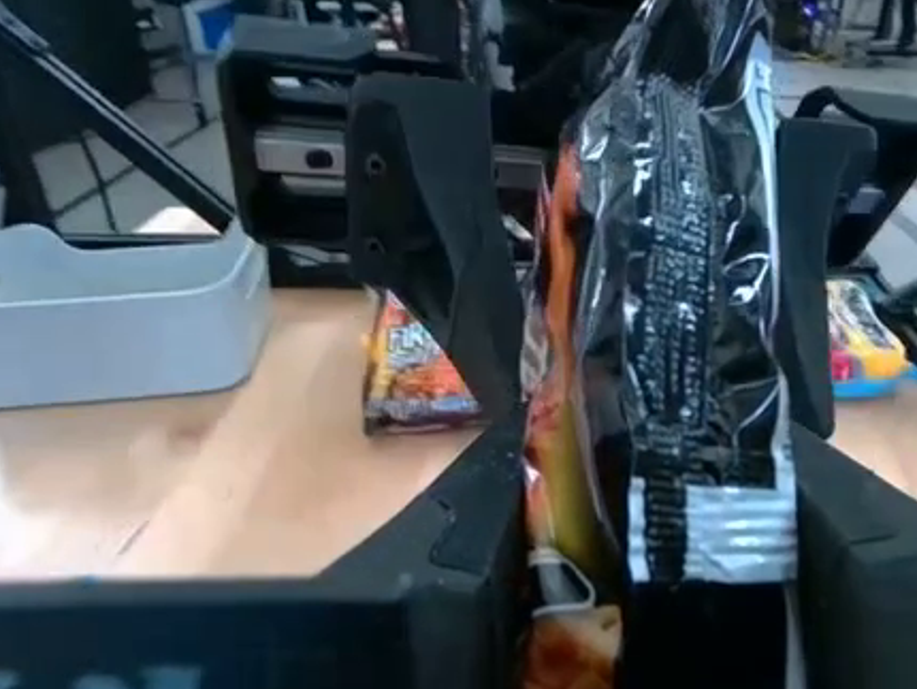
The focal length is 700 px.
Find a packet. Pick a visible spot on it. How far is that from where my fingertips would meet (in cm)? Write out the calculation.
Where the fingertips would meet: pixel (610, 441), depth: about 10.9 cm
Packet: pixel (662, 493), depth: about 7.3 cm
Ahead = object depth - fingertip depth = 7.3 - 10.9 = -3.6 cm
Right of the fingertips: about 0.2 cm
Down from the fingertips: about -0.1 cm
Distance = sqrt(ahead^2 + right^2 + down^2) = sqrt((-3.6)^2 + 0.2^2 + (-0.1)^2) = 3.6 cm
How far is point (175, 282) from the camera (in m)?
0.550
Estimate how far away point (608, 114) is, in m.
0.093
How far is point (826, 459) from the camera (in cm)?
8.2
